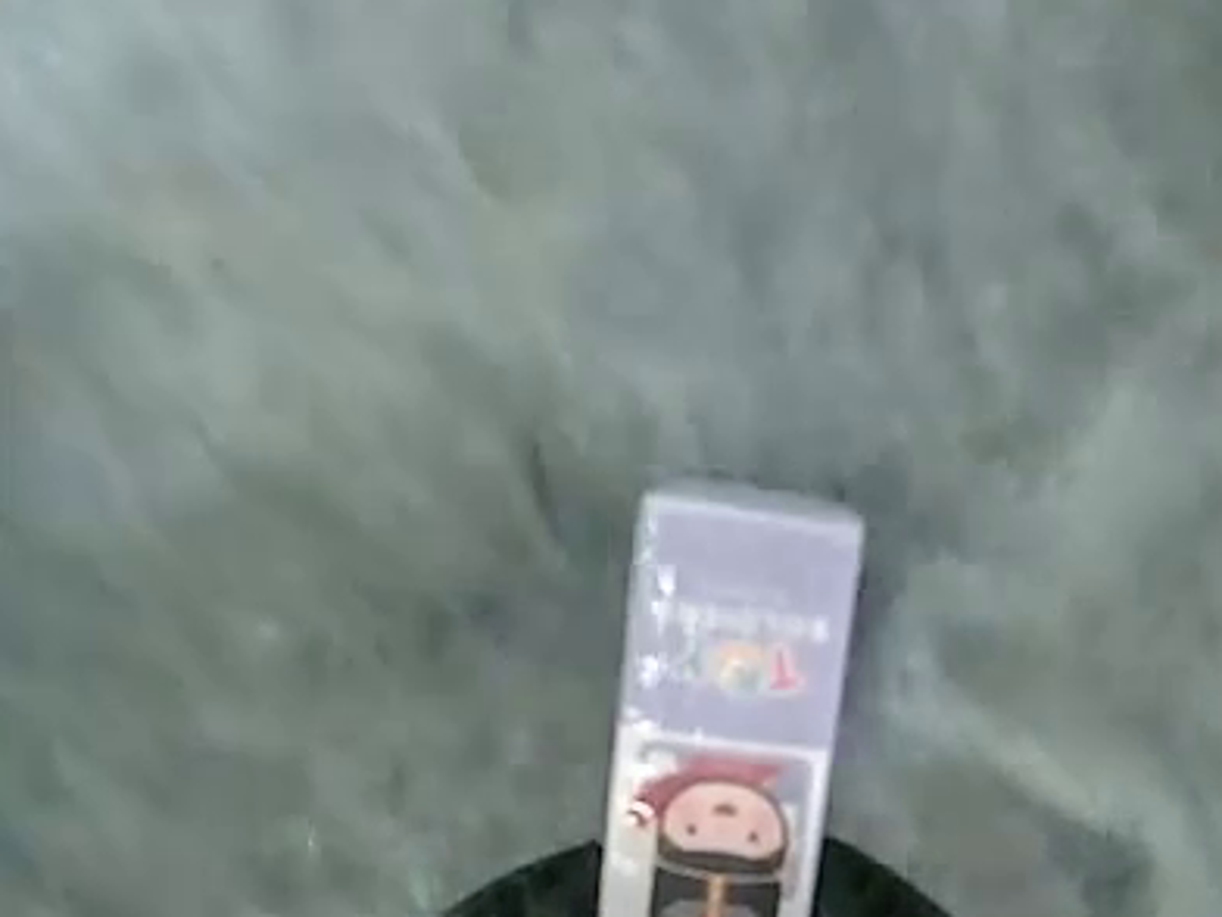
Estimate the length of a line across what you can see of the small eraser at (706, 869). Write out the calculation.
Real size ≈ 1.7 cm
Opposite edges: (607, 856), (814, 885)
Apparent size = √((814 - 607)² + (885 - 856)²) = 209 px
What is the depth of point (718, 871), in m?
0.11
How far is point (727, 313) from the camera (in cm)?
11.3
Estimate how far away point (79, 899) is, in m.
0.13
